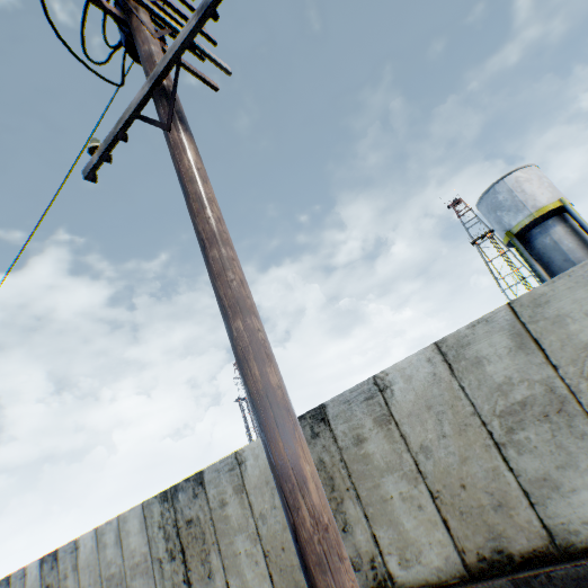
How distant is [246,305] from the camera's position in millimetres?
2150

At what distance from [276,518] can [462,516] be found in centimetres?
351

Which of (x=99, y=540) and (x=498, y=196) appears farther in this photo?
(x=498, y=196)

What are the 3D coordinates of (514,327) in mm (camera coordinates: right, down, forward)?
(3120, 456, 4981)

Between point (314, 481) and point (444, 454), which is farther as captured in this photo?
point (444, 454)

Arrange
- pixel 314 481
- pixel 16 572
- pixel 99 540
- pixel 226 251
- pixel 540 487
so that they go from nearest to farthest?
pixel 314 481 < pixel 226 251 < pixel 540 487 < pixel 99 540 < pixel 16 572

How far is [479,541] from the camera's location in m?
5.04

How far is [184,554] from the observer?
858 centimetres

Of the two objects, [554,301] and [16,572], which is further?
[16,572]

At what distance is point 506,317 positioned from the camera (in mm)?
5054

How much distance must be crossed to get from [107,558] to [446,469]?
980 cm

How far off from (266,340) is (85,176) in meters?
2.70

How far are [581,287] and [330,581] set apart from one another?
4.84 meters

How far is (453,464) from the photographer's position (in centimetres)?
532

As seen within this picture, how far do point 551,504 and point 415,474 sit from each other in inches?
69.0

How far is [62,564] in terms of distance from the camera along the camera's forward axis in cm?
1175

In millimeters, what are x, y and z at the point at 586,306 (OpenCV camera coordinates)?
(3791, 158, 4498)

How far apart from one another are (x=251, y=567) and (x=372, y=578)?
2.64m

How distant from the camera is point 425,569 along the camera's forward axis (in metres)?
5.44

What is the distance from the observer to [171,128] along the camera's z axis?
9.05 ft

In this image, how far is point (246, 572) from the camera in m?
7.46

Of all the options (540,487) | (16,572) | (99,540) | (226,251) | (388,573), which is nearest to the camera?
(226,251)

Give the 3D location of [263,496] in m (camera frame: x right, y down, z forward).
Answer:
(-0.58, 3.93, 7.40)
